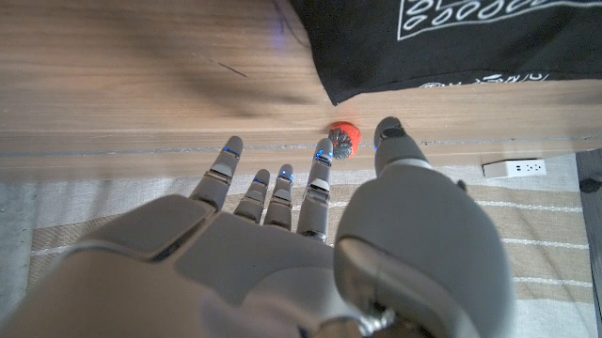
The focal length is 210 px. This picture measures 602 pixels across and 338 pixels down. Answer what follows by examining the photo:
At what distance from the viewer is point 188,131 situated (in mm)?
252

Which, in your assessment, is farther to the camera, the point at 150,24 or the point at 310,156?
the point at 310,156

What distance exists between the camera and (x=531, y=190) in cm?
69.4

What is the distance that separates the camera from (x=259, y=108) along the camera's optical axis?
0.679ft

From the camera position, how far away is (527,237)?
0.67m

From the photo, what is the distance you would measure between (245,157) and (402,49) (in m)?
0.32

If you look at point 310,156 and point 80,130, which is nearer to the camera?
point 80,130

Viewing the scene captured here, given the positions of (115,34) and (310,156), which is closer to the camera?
(115,34)

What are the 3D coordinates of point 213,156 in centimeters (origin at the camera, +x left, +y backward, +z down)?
(16.4, -37.3, -3.3)

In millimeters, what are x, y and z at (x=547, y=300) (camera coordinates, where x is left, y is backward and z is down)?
(-740, -638, 351)

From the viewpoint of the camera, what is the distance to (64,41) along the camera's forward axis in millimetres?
115

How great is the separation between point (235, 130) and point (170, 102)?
0.268ft

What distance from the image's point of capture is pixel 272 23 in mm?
113

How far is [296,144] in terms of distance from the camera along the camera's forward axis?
332 millimetres

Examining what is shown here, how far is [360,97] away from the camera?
0.20 m

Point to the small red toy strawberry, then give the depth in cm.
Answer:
(342, 138), 24.7 cm

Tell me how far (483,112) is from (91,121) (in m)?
0.43

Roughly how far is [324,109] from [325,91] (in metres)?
0.05

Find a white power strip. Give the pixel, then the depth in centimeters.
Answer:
[513,168], 61.9 centimeters
